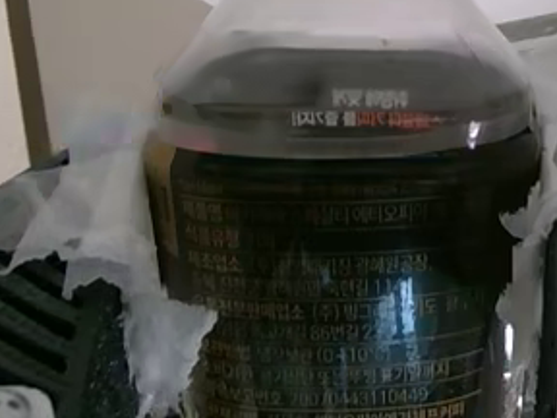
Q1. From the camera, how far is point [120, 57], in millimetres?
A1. I'd say 932mm.

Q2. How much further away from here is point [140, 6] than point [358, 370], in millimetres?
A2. Something like 873mm.

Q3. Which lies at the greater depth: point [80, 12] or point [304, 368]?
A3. Point [80, 12], it's more distant.

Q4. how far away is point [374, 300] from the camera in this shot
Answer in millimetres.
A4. The camera is 96mm from point [374, 300].

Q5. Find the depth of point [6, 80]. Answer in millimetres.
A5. The camera is 799mm from point [6, 80].

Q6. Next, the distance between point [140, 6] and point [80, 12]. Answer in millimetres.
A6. It's about 112mm.

